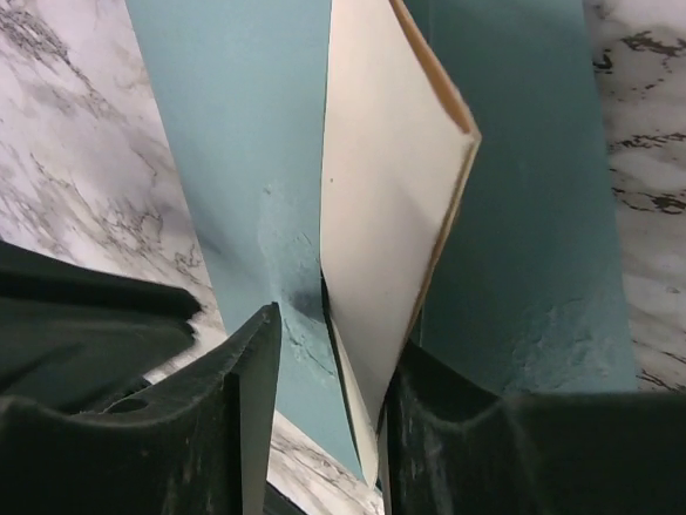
Which one is farther, camera-wise: pixel (61, 178) or pixel (591, 142)? Answer: pixel (61, 178)
Looking at this photo, is pixel (14, 146) farther from the camera than pixel (0, 340)? Answer: yep
Tell me the distance from the viewpoint to pixel (314, 494). A rough figure will do. Answer: 29 cm
Tell me: pixel (366, 326) or pixel (450, 92), which is nearer the camera? Answer: pixel (450, 92)
How far apart, point to point, are pixel (14, 146) and pixel (0, 340)? A rough figure will do. Answer: 24 cm
